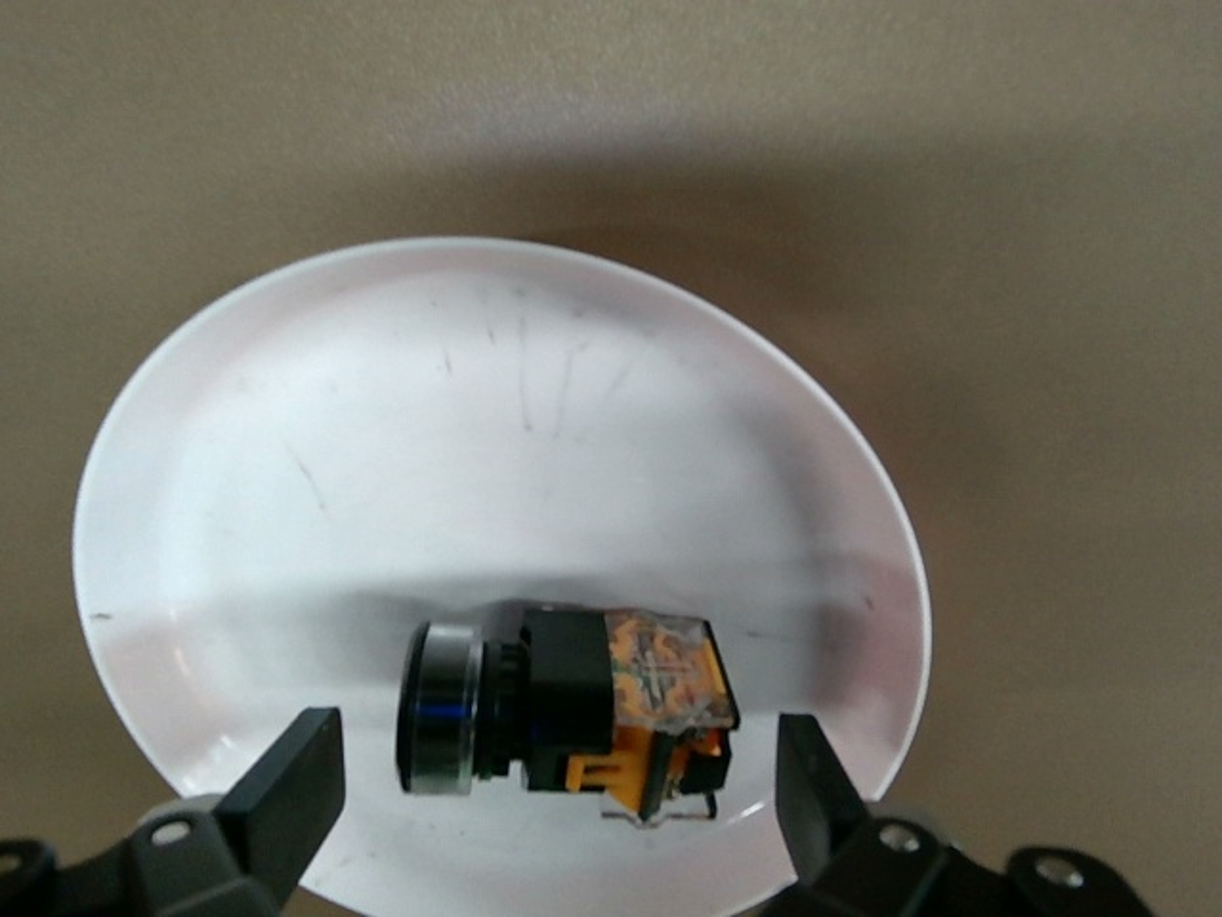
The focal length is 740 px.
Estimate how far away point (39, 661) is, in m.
0.197
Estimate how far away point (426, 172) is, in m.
0.140
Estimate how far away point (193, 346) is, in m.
0.138
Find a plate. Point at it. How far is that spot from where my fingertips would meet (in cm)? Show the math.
Where the fingertips would meet: pixel (566, 731), depth ≈ 16.4 cm
Plate: pixel (409, 430), depth ≈ 15.8 cm
Ahead = object depth - fingertip depth = 15.8 - 16.4 = -0.6 cm
Right of the fingertips ≈ -3.3 cm
Down from the fingertips ≈ -6.6 cm
Distance = √(ahead² + right² + down²) = √((-0.6)² + (-3.3)² + (-6.6)²) = 7.4 cm
